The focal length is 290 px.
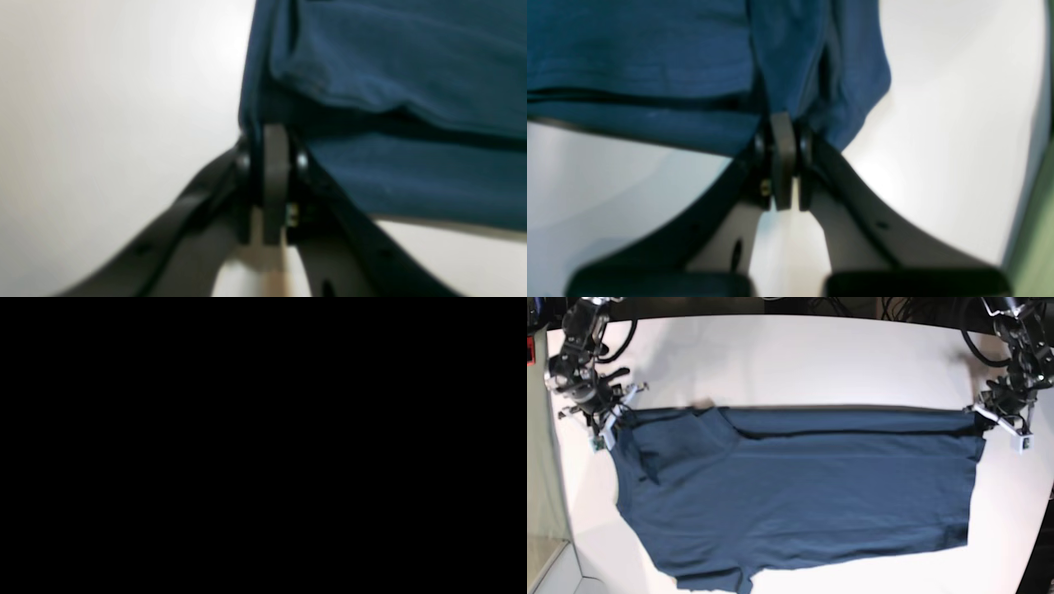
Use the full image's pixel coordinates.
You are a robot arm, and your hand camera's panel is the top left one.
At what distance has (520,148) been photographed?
0.449 feet

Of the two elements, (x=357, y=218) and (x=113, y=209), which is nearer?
(x=357, y=218)

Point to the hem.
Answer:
(421, 75)

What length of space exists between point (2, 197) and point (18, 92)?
0.038 meters

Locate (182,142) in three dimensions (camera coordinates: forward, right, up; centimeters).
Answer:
(11.2, -3.2, 0.2)

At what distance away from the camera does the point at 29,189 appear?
0.102 meters

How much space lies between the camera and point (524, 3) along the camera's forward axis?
14.8 centimetres

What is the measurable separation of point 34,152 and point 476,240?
0.630 feet

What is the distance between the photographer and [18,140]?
0.103 m

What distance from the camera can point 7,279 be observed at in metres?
0.099

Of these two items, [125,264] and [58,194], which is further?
[58,194]

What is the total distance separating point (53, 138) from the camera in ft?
0.344

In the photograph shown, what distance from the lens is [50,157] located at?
0.104 m

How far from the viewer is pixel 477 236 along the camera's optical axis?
5.20 inches

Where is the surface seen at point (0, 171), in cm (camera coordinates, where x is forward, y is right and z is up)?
(10.1, -9.5, -0.8)

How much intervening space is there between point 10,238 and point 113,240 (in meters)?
0.035
